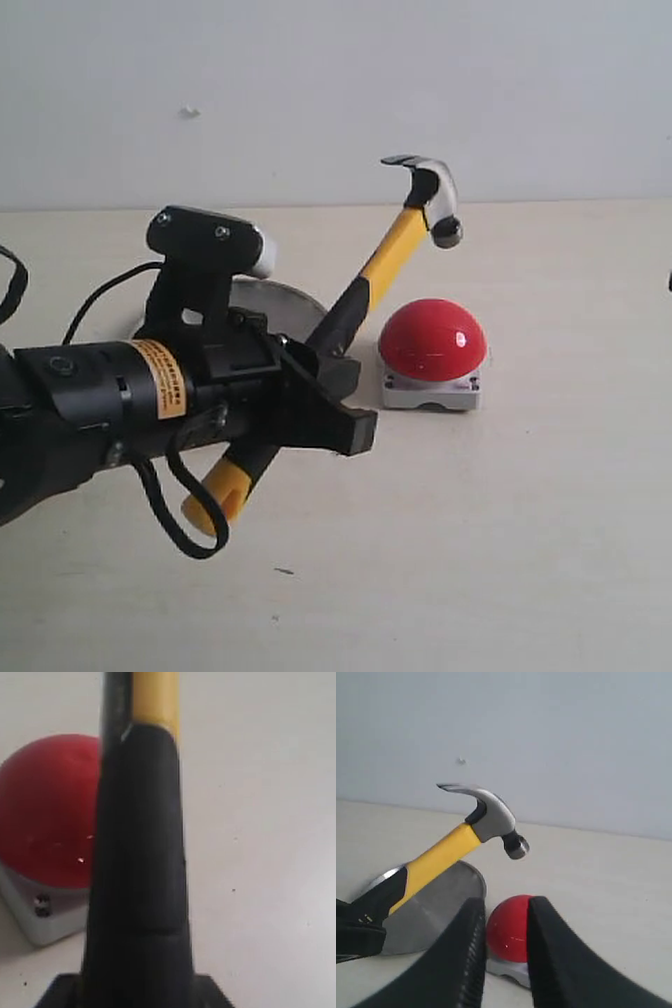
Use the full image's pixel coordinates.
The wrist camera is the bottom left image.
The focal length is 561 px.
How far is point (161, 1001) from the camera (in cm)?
8.5
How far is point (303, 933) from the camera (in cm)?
31.3
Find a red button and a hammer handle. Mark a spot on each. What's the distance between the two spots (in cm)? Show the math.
Red button: pixel (39, 812), depth ≈ 24.7 cm
Hammer handle: pixel (140, 832), depth ≈ 9.4 cm
Offset across the image ≈ 4.5 cm
Depth offset = 24.7 - 9.4 = 15.3 cm
Distance = √(offset across the image² + depth offset²) = √(4.5² + 15.3²) = 15.9 cm
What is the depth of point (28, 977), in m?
0.26
